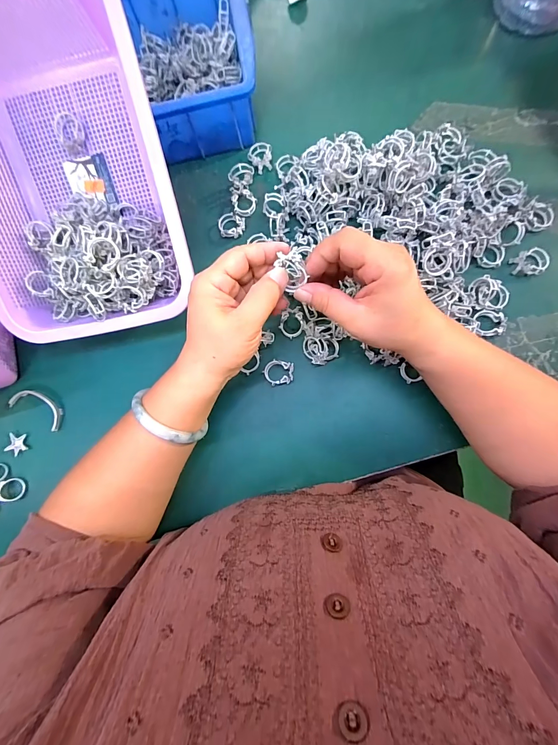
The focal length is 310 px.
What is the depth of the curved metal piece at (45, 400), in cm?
33.6
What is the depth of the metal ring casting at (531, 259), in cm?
31.2
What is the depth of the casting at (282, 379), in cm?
31.7
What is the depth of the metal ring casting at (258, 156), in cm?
35.6
